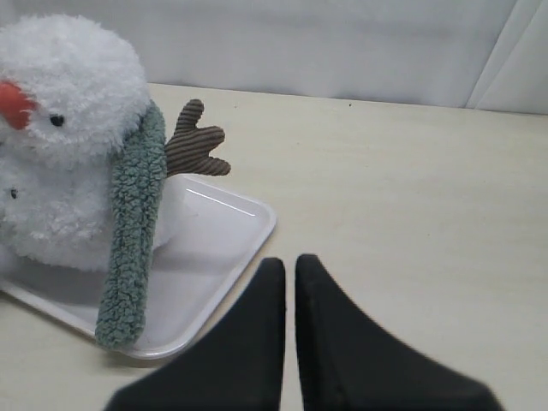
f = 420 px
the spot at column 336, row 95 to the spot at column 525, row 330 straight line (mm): 466
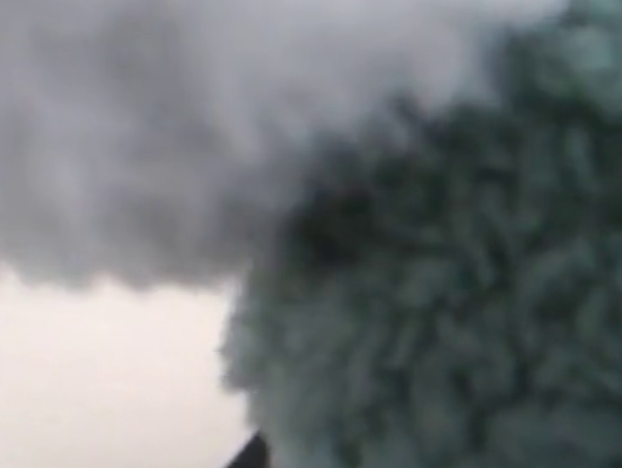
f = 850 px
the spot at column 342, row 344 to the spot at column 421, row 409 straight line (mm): 8
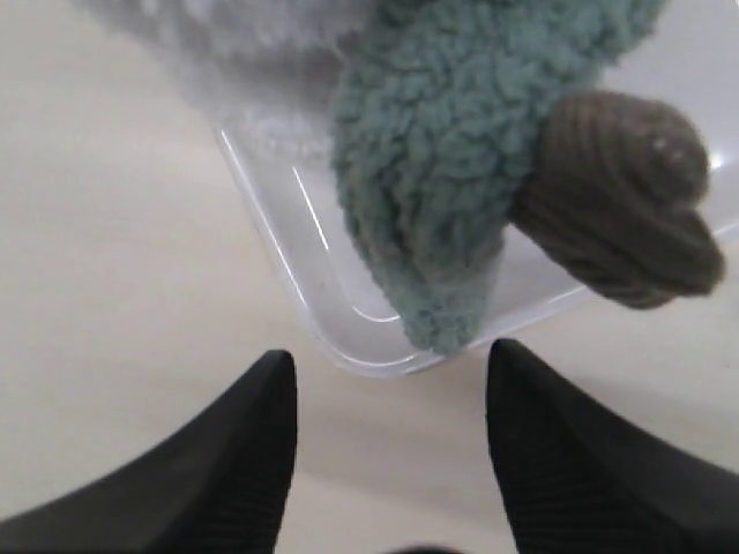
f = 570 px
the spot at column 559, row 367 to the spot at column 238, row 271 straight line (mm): 127
